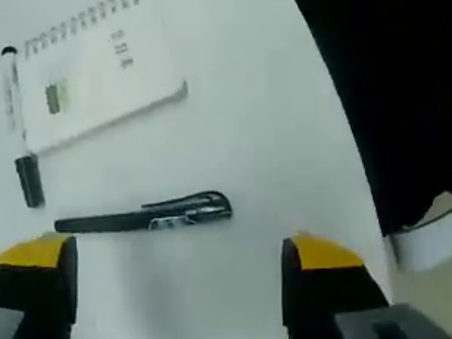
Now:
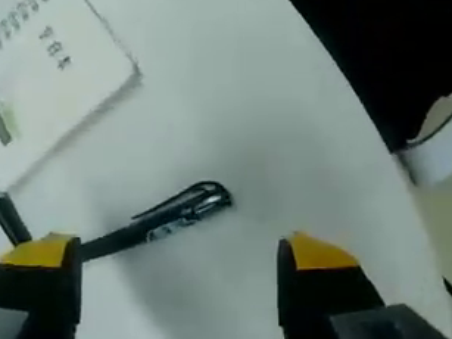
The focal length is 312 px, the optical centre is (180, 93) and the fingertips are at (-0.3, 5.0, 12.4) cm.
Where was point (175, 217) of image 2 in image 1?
[180, 214]
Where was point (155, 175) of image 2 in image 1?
[174, 176]
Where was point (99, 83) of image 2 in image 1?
[150, 88]
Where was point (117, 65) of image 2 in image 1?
[168, 79]
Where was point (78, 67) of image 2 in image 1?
[137, 70]
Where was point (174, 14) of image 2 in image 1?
[228, 52]
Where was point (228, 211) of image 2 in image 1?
[227, 221]
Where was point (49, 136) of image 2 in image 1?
[93, 118]
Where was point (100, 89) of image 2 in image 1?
[150, 93]
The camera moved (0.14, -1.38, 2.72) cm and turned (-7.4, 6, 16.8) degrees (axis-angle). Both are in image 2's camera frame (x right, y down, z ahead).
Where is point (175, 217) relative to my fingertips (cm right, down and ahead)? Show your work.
In image 1: (180, 214)
Lens distortion: small
Without the rotation = (180, 214) rotated by (7.4, -6, -16.8) degrees = (176, 170)
Parallax in y = 170 - 217 = -47 px
Pixels from centre = 170 - 93 = 77 px
Depth = (focal length × move down - pixels from centre × move ahead) / parallax = (312 × (-1.38) - 77 × 2.72) / (-47) = (-430.56 - 209.44) / (-47) = -640 / (-47) = 13.6 cm
Right of the camera ≈ -0.2 cm
Down from the camera ≈ 5.7 cm
Offset = (right, down, depth) - fingertips = (-0.2, 5.7, 13.6) - (-0.3, 5.0, 12.4) = (0.1, 0.7, 1.2) cm
Is that point where the fingertips would close? maybe
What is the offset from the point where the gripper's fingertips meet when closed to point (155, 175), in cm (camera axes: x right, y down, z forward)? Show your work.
In image 1: (174, 176)
Lens distortion: small
Without the rotation = (174, 176) rotated by (7.4, -6, -16.8) degrees = (160, 138)
Parallax in y = 138 - 175 = -37 px
Pixels from centre = 138 - 93 = 45 px
Depth = (focal length × move down - pixels from centre × move ahead) / parallax = (312 × (-1.38) - 45 × 2.72) / (-37) = (-430.56 - 122.4) / (-37) = -552.96 / (-37) = 14.9 cm
Right of the camera = (x - centre x) × depth / focal length = (155 - 180) × 14.9 / 312 = -1.2 cm
Down from the camera = (y - centre y) × depth / focal length = (175 - 93) × 14.9 / 312 = 3.9 cm
Offset = (right, down, depth) - fingertips = (-1.2, 3.9, 14.9) - (-0.3, 5.0, 12.4) = (-0.9, -1.1, 2.5) cm
Is that point where the fingertips would close? no
